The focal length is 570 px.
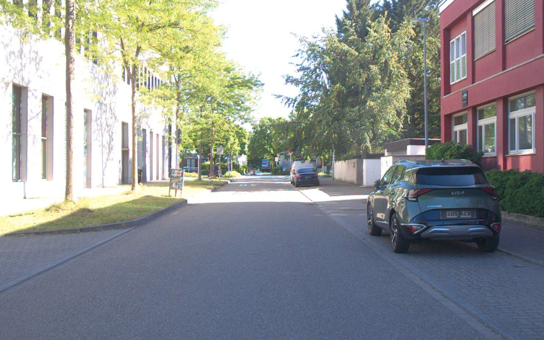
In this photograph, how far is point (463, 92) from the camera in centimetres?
2348

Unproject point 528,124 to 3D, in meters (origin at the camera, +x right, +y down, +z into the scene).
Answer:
(9.02, -1.51, 19.93)

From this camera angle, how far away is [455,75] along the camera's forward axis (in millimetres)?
25064

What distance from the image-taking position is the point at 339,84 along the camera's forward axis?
3981 cm

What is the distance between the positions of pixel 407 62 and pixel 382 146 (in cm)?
754

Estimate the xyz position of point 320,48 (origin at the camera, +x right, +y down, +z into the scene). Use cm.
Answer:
(367, -865, 4297)

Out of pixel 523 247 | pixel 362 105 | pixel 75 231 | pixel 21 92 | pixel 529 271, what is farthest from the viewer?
pixel 362 105

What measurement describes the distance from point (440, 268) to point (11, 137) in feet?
62.8

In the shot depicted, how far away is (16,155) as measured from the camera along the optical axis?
2452 cm

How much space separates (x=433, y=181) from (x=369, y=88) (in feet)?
100

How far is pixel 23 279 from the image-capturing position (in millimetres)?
8108

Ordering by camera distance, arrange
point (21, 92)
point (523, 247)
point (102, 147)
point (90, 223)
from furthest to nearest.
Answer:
point (102, 147)
point (21, 92)
point (90, 223)
point (523, 247)

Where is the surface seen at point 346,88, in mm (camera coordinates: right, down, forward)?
(5327, -5530, 40582)

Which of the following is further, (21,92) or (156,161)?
(156,161)

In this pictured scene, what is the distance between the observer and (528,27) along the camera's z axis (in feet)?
59.5

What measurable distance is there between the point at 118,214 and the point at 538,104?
12875mm

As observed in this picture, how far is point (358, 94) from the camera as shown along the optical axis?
4523 centimetres

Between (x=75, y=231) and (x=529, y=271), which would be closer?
(x=529, y=271)

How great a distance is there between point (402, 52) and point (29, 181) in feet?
84.4

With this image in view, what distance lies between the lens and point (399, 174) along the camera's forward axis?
36.6ft

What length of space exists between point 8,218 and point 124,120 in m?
26.1

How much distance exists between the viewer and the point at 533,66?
1721 cm

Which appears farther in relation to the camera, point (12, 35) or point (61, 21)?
point (12, 35)
